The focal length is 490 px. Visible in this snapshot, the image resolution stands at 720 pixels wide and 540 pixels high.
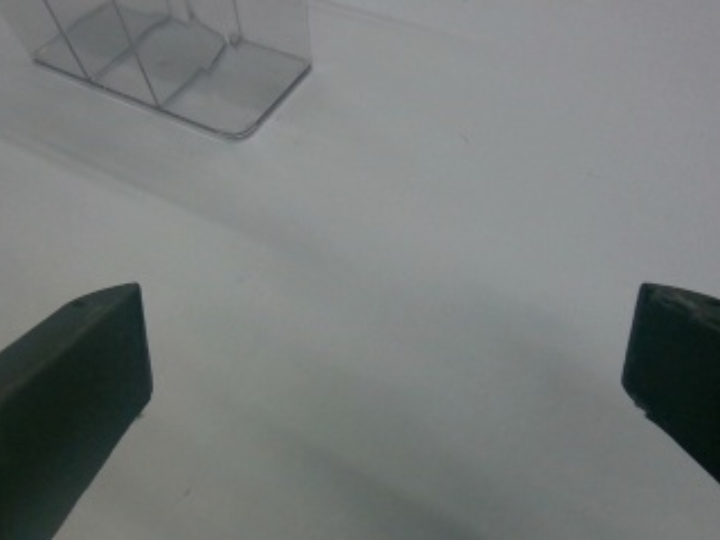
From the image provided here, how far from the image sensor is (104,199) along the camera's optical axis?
0.179 metres

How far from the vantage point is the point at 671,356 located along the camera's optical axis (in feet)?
0.265

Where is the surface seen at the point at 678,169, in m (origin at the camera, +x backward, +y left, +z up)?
(-0.185, -0.118, 0.037)

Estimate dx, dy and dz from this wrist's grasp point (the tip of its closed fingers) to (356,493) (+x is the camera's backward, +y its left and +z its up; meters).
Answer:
(-0.013, 0.005, -0.049)

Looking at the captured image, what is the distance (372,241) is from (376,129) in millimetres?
56

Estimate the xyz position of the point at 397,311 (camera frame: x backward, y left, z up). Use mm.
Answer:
(-154, -11, -13)

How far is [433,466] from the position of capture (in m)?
0.129

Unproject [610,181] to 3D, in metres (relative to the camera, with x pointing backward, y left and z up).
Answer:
(-0.183, -0.092, 0.033)

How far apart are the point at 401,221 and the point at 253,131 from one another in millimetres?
75

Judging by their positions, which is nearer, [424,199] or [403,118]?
[424,199]

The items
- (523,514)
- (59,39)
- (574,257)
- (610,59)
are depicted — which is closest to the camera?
(523,514)

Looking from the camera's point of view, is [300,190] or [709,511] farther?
[300,190]

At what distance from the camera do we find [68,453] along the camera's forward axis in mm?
64

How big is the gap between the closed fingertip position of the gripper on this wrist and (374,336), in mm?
39

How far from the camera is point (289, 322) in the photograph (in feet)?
0.498

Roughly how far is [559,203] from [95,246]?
0.165 metres

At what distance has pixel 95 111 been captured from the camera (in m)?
0.206

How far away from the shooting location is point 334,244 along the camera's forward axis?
16.8 cm

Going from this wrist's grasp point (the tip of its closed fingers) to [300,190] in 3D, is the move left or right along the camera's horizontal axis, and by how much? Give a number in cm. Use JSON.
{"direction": "left", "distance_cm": 2.6}

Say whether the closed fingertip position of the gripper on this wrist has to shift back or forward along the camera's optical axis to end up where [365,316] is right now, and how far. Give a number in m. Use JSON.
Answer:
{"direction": "forward", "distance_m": 0.041}

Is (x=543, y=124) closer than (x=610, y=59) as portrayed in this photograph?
Yes

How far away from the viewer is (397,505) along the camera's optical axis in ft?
0.408

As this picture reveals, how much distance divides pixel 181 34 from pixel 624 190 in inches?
7.06

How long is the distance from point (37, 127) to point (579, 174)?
22.1cm

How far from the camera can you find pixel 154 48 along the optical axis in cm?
18.3

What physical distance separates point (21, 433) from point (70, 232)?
0.444 ft

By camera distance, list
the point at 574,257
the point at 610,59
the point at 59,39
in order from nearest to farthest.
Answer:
1. the point at 574,257
2. the point at 59,39
3. the point at 610,59
